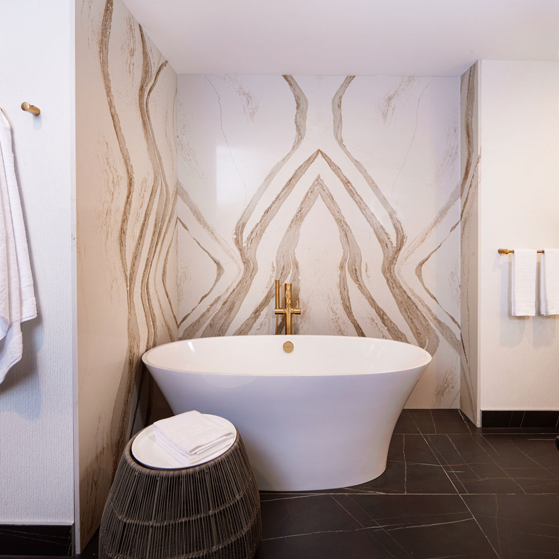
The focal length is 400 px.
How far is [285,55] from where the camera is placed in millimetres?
2498

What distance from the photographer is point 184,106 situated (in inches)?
111

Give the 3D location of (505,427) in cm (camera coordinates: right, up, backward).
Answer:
(147, -97, -258)

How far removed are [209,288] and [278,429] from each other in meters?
1.32

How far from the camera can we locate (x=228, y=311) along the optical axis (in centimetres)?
288

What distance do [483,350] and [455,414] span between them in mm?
534

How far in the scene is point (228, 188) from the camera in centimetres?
285

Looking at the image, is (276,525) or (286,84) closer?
(276,525)

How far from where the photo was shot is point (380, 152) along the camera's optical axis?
2.82 m

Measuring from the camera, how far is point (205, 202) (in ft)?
9.37

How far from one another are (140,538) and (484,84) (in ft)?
9.82

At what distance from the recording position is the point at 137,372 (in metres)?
2.14

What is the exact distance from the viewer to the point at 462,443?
2.36 m

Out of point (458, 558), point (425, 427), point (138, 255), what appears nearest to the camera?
point (458, 558)

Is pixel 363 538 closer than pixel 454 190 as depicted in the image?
Yes

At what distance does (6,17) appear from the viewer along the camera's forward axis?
146 cm

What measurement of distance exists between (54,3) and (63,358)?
1317 millimetres

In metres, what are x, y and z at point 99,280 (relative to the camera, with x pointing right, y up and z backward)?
(-0.77, 0.00, -1.70)

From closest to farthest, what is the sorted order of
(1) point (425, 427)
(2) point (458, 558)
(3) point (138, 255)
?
(2) point (458, 558)
(3) point (138, 255)
(1) point (425, 427)

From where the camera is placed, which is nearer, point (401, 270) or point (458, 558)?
point (458, 558)

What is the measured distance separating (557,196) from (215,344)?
2.39 meters

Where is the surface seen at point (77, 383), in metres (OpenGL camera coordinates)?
(-0.77, -0.39, -1.51)

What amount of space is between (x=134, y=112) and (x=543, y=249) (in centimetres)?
258
